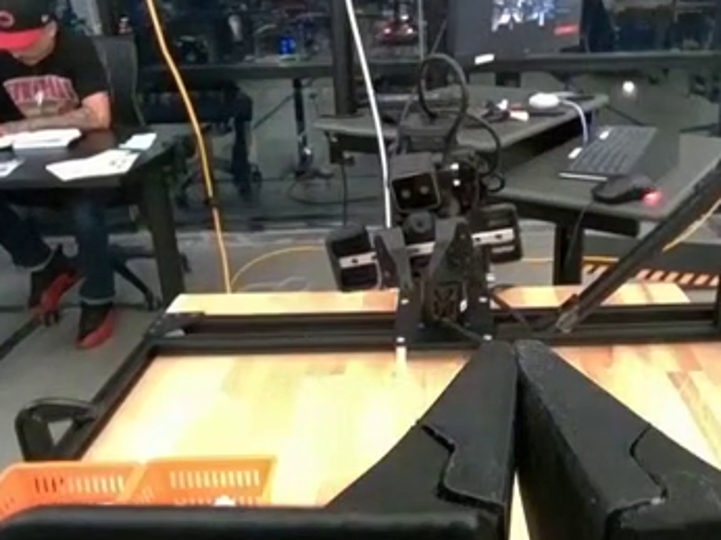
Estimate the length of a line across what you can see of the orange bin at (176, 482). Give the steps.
Physical span ≈ 10.8 cm
Edge pixels: (134, 481), (267, 481)
Span in the image = 267 - 134 = 133 px
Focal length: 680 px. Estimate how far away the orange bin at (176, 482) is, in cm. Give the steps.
Depth = focal length × physical span / span in the image = 680 × 10.8 / 133 = 55.2 cm
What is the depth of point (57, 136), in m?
2.125
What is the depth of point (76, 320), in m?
2.676
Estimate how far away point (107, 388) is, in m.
0.729
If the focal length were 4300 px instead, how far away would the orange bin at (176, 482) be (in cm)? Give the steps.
Depth = focal length × physical span / span in the image = 4300 × 10.8 / 133 = 349.2 cm
